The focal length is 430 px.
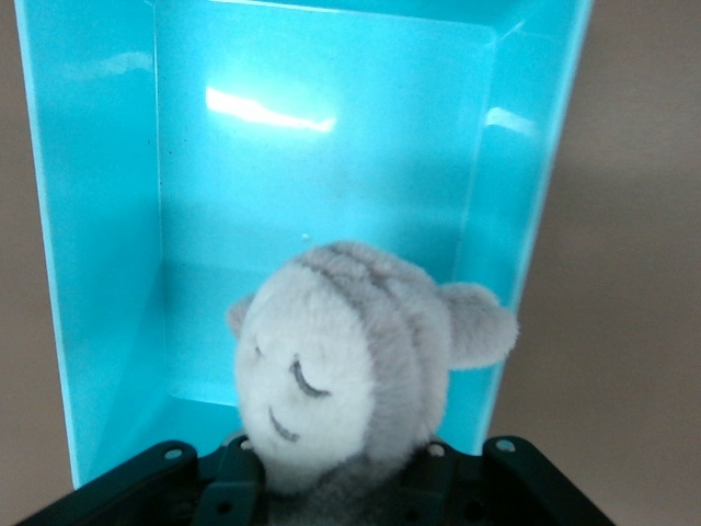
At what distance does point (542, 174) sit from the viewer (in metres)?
0.197

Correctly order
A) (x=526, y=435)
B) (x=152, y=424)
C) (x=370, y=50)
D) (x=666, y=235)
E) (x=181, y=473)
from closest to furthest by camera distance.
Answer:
1. (x=181, y=473)
2. (x=370, y=50)
3. (x=666, y=235)
4. (x=152, y=424)
5. (x=526, y=435)

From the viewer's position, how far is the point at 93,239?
0.244 meters

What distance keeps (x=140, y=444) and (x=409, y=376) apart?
274 millimetres

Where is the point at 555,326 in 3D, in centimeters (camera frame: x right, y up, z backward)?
(15.4, -4.4, -32.1)

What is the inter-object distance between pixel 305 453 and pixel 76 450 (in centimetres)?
22.0

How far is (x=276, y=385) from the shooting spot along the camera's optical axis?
117 mm

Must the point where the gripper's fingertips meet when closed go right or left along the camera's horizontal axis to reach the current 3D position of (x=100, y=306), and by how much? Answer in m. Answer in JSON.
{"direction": "left", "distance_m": 0.145}

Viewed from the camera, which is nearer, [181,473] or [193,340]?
[181,473]

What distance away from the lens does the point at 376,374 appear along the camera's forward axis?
0.113 metres

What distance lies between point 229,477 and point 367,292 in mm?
59

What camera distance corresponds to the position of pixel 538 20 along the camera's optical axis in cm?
21.4

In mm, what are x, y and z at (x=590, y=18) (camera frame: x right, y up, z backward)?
(146, 153, -259)

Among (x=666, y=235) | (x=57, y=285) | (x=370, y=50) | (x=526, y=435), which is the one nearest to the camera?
(x=57, y=285)

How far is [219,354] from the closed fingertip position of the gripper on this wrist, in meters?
0.203

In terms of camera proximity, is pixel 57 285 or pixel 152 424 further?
pixel 152 424

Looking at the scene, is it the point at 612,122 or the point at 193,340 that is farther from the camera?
the point at 193,340

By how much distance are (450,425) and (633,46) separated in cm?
27.1

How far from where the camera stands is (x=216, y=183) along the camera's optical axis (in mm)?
299

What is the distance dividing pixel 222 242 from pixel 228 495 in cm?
24.1

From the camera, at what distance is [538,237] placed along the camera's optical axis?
0.301 m

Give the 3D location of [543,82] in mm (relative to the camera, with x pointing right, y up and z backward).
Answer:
(92, 89, -203)

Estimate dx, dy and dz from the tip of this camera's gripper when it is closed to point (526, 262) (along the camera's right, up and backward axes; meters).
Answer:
(0.096, 0.065, -0.046)

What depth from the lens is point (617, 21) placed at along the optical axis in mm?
258

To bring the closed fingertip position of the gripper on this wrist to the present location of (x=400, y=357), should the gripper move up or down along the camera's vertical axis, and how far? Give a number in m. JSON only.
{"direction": "up", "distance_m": 0.038}

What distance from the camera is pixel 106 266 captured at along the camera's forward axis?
25.9 cm
